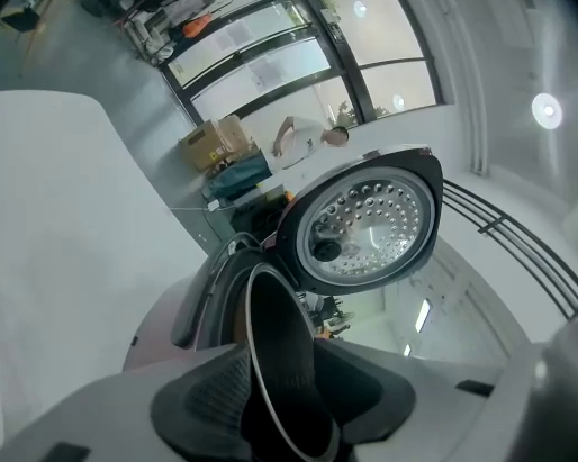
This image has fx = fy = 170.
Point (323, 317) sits 379.5 cm from the camera.
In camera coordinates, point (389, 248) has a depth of 28.9 cm.
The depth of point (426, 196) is 21.5 cm.
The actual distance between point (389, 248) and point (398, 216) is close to 7.0 cm.
